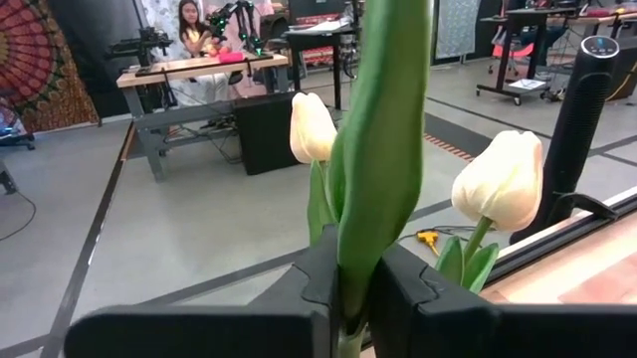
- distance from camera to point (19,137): 11.6 ft
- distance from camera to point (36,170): 9.9 ft
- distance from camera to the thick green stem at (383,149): 0.2 ft
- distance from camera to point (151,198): 7.9 ft
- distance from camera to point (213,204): 7.4 ft
